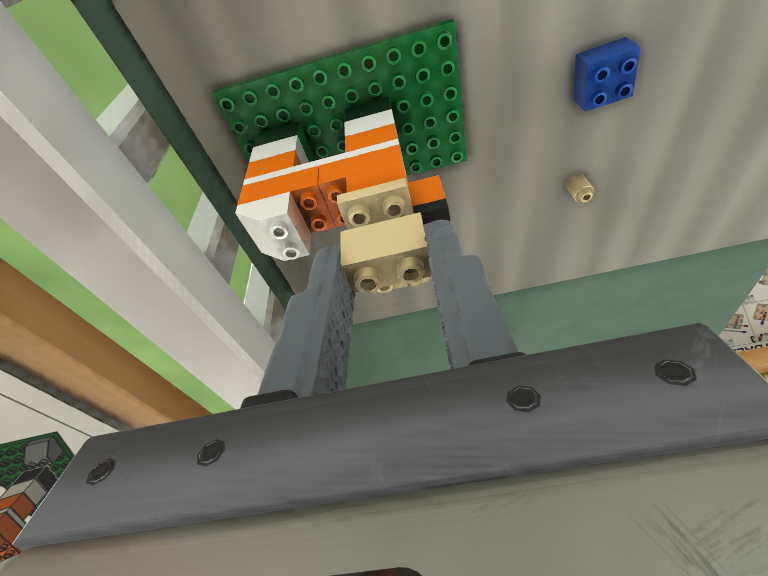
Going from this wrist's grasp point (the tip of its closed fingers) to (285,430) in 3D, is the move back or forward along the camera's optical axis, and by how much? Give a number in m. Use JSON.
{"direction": "back", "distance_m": 0.088}

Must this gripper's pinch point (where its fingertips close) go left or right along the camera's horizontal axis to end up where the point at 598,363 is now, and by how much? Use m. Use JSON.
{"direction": "right", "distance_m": 0.031}

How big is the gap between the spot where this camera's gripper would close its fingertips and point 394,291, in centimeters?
27.2

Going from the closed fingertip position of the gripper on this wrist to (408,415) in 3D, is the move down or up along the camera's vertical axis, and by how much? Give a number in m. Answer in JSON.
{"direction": "down", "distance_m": 0.032}

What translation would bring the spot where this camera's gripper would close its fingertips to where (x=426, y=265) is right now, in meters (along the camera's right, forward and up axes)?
(0.014, -0.010, -0.004)

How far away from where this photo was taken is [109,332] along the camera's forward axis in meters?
2.557

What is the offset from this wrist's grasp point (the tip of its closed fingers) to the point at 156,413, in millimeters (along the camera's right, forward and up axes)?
(-118, 50, -77)

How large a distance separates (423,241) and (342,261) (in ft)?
0.097

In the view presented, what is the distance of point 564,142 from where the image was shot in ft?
1.011

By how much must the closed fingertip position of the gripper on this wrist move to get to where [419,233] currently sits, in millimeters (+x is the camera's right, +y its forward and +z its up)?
(11, -12, 7)

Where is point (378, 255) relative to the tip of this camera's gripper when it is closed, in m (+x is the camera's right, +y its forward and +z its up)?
(-0.003, -0.014, -0.001)

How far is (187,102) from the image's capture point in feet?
0.867

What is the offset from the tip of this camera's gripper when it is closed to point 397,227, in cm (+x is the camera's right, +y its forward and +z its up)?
(0.3, -0.7, 1.0)

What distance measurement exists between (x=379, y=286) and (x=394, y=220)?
26 mm

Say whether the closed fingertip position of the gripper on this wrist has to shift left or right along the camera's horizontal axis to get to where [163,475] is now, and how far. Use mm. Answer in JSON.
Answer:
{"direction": "left", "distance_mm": 37}

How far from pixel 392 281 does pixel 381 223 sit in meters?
0.022

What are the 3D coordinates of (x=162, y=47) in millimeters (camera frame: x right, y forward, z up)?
(-135, 240, 146)

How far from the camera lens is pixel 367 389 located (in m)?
0.067

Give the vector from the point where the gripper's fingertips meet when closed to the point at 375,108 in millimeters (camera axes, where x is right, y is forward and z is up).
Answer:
(-7, 106, 105)

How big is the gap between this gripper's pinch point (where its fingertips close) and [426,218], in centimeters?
4.1
